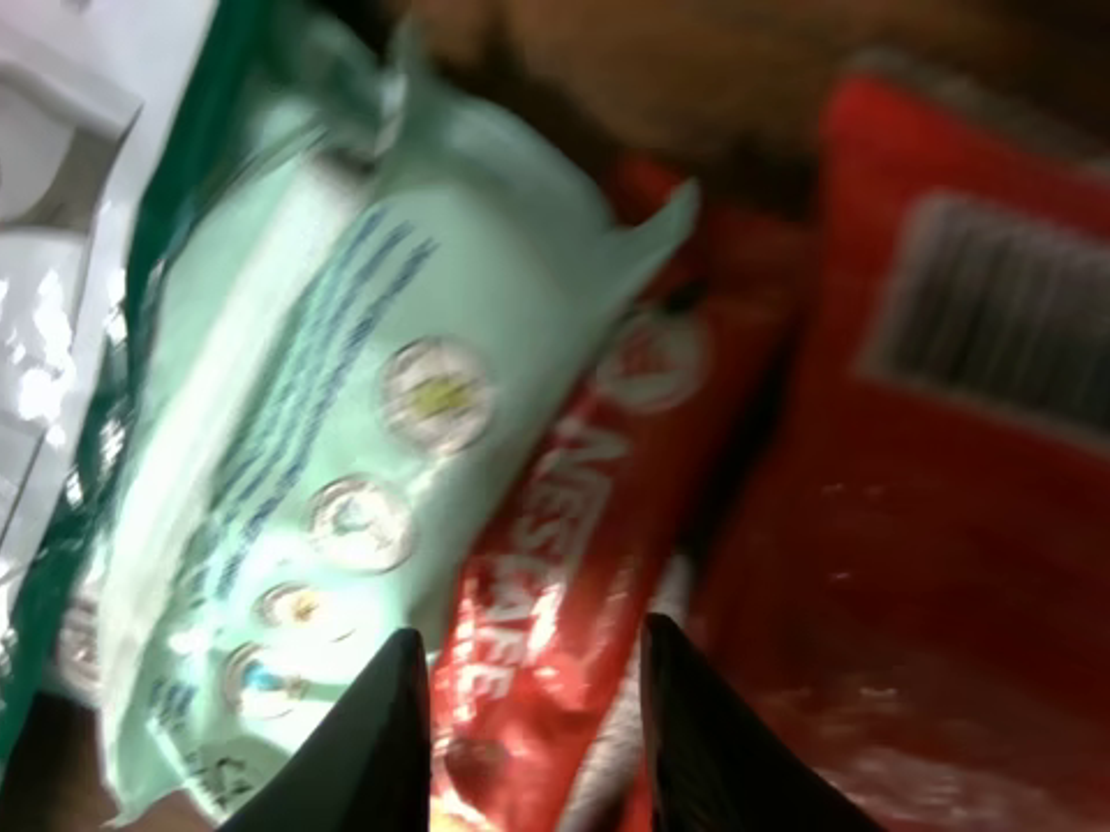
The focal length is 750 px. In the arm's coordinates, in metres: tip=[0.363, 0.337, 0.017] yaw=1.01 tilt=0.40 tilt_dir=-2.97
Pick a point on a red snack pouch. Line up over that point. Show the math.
Red snack pouch: at (597, 565)
Going straight down, the gripper lands at: (531, 658)
Offset right in the picture ≈ 0.009 m
Offset up in the picture ≈ 0.015 m
Picture right, in the arm's axes = (cos(yaw), sin(yaw)) = (cos(1.01), sin(1.01)) = (0.532, 0.847)
Picture up, in the arm's axes = (-sin(yaw), cos(yaw)) = (-0.847, 0.532)
Move = offset right · picture right + offset up · picture up = 0.009 · (0.532, 0.847) + 0.015 · (-0.847, 0.532) = (-0.008, 0.016) m
Target = tip + move = (0.363, 0.337) + (-0.008, 0.016) = (0.355, 0.353) m
Length of the move = √((-0.008)² + 0.016²) = 0.018 m
Already lined up (within 0.02 m)? 0.018 < 0.02, so yes
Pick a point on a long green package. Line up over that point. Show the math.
Long green package: at (412, 264)
Going straight down, the gripper lands at: (531, 658)
Offset right in the picture ≈ -0.011 m
Offset up in the picture ≈ 0.052 m
Picture right, in the arm's axes = (cos(yaw), sin(yaw)) = (cos(1.01), sin(1.01)) = (0.532, 0.847)
Picture up, in the arm's axes = (-sin(yaw), cos(yaw)) = (-0.847, 0.532)
Move = offset right · picture right + offset up · picture up = -0.011 · (0.532, 0.847) + 0.052 · (-0.847, 0.532) = (-0.050, 0.018) m
Target = tip + move = (0.363, 0.337) + (-0.050, 0.018) = (0.313, 0.355) m
Length of the move = √((-0.050)² + 0.018²) = 0.053 m
Already lined up (within 0.02 m)? 0.053 ≥ 0.02, so no
